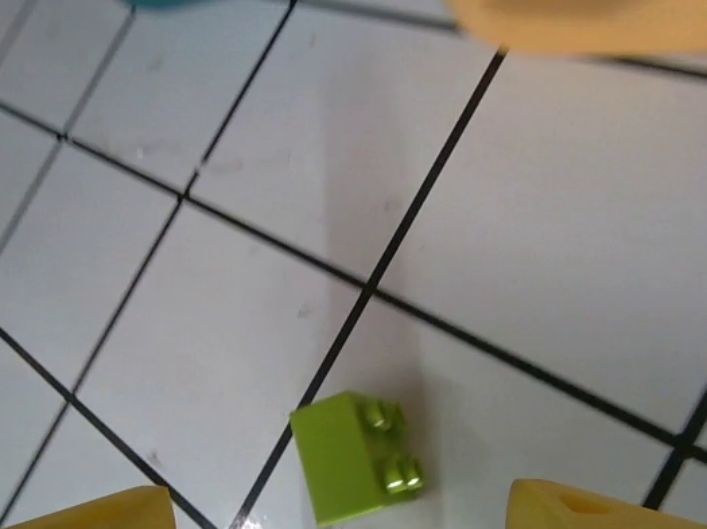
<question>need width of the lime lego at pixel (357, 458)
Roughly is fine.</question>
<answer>3 centimetres</answer>
